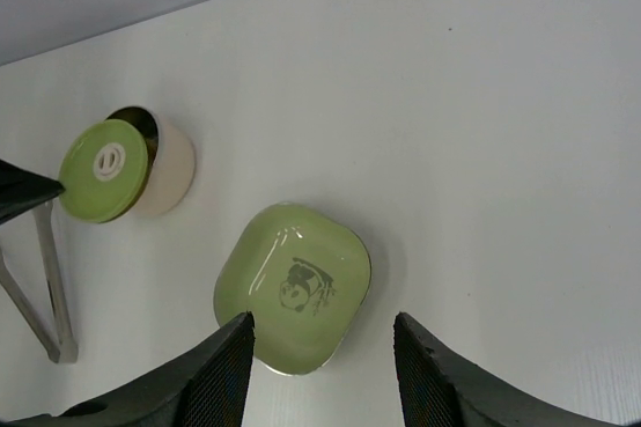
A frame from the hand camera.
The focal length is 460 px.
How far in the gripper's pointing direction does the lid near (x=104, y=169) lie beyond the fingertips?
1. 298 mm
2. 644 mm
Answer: 1.
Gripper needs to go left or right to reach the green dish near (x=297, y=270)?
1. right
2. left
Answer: 2.
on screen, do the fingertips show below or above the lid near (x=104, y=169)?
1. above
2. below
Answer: 2.
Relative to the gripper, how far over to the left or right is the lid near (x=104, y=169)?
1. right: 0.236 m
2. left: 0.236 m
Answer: 2.
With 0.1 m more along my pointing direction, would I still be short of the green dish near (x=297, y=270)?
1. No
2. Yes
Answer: 2.
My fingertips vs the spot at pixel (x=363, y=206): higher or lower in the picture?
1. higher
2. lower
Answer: 2.
